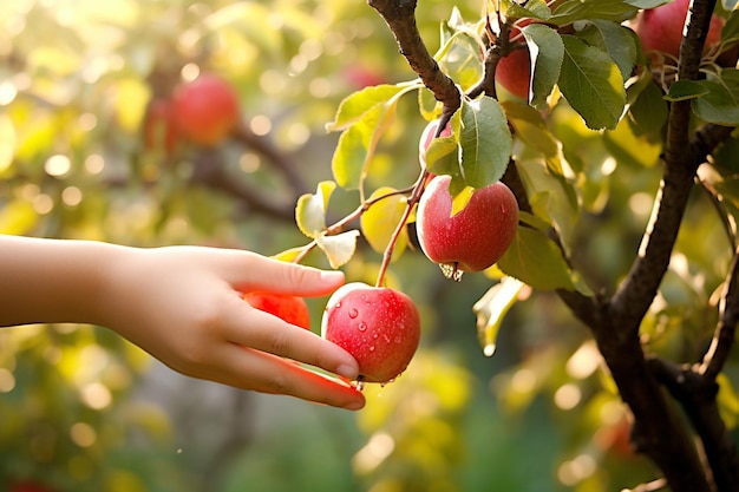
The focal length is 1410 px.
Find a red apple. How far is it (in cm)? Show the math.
Pixel: (466, 225)
Edge pixels: (417, 230), (517, 222)
Size in the image = sqrt((517 - 417)^2 + (230 - 222)^2) = 100 px
Actual size ≈ 7.0 cm
Distance = focal length * actual size / size in the image = 1410 * 7.0 / 100 = 98.7 cm
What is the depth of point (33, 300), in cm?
104.0
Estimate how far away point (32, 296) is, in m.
1.037
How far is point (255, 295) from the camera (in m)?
1.048
